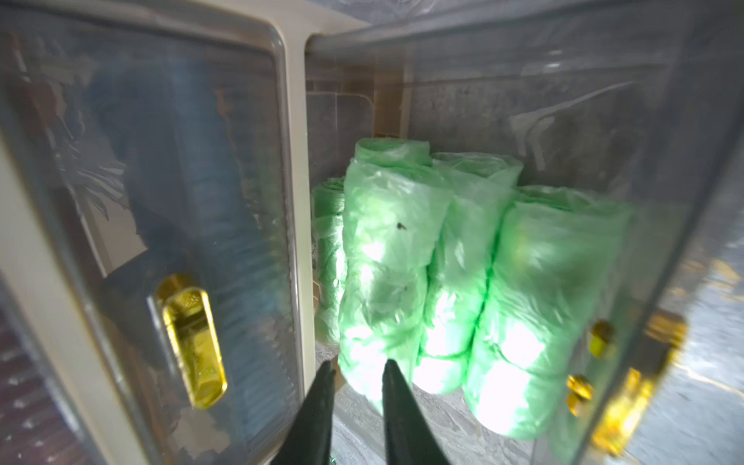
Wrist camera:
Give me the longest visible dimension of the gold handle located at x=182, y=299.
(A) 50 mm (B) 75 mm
(A) 50 mm
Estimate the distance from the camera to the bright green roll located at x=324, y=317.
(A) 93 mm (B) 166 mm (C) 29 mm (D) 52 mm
(B) 166 mm
